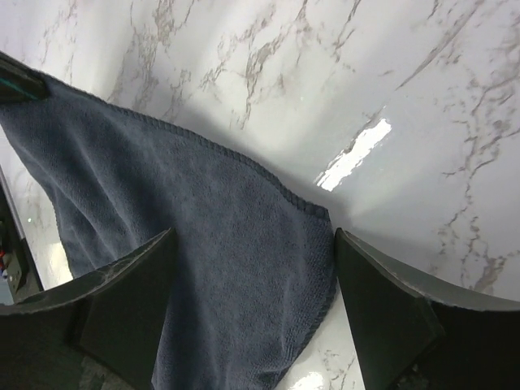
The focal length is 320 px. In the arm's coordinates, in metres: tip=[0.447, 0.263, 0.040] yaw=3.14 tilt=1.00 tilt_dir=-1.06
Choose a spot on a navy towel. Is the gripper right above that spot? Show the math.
Navy towel: pixel (125, 176)
Where the gripper would land: (284, 232)
Offset right in the image ≈ -0.119 m
Offset up in the image ≈ 0.032 m
Image right, in the arm's axes = (cos(yaw), sin(yaw)) = (cos(3.14), sin(3.14)) = (-1.000, 0.002)
Image up, in the arm's axes = (-sin(yaw), cos(yaw)) = (-0.002, -1.000)
Move = offset right × image right + offset up × image up = -0.119 × (-1.000, 0.002) + 0.032 × (-0.002, -1.000) = (0.119, -0.032) m
New position = tip + move = (0.447, 0.263) + (0.119, -0.032) = (0.566, 0.231) m
Length of the move = √(0.119² + (-0.032)²) = 0.123 m
Lined up (within 0.02 m)? 0.123 ≥ 0.02, so no
